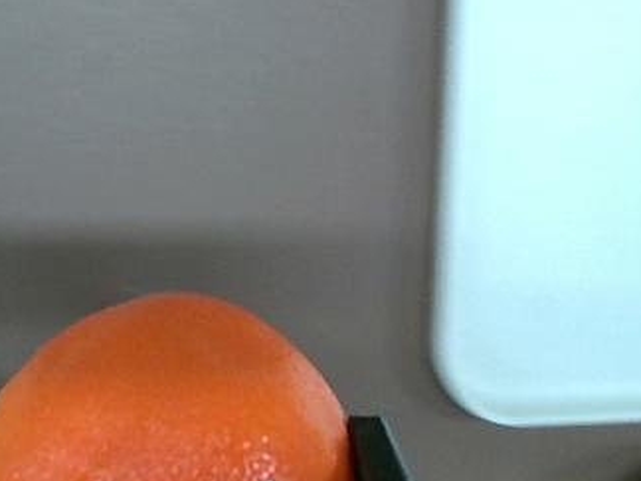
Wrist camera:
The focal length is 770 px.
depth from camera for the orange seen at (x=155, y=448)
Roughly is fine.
12 centimeters.
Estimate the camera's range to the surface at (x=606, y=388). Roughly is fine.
34 centimeters.
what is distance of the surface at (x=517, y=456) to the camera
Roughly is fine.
34 centimeters.
